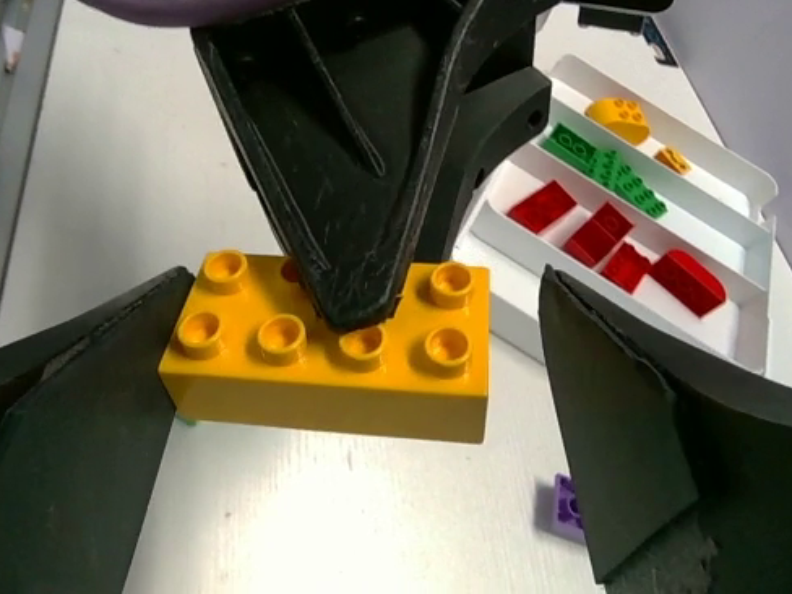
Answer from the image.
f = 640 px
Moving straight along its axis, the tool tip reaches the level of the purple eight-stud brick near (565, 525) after 1.9 cm.
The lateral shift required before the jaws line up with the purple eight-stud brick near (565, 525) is 11.4 cm right.
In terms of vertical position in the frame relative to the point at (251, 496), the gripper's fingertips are further up.
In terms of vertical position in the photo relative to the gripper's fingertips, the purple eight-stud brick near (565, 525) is further down.
